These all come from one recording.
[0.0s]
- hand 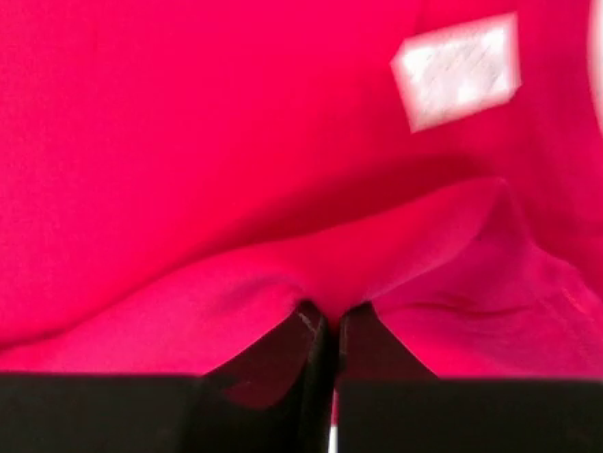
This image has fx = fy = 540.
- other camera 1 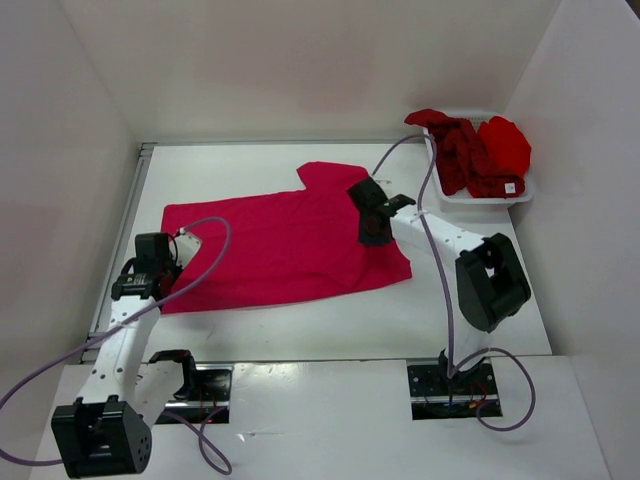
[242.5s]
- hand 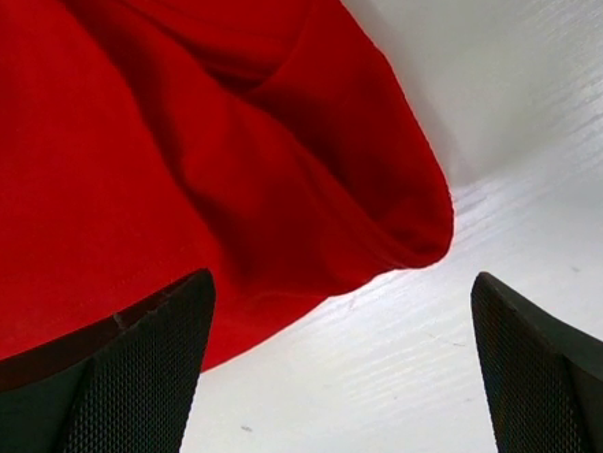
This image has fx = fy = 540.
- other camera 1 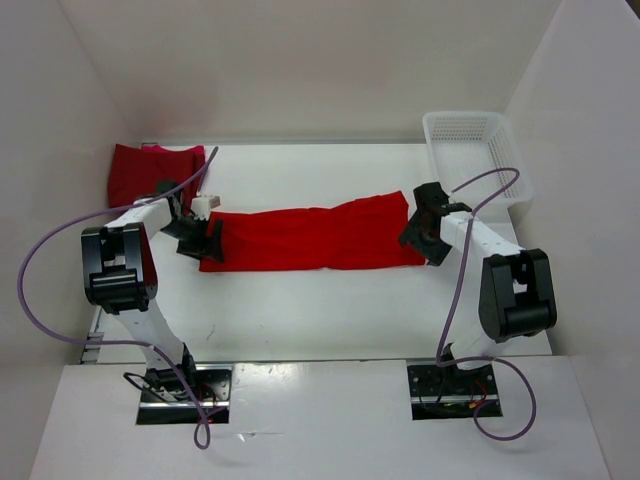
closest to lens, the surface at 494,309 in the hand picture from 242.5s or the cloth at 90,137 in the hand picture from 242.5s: The surface at 494,309 in the hand picture from 242.5s
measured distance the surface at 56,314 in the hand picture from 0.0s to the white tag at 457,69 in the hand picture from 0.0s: 7.0in
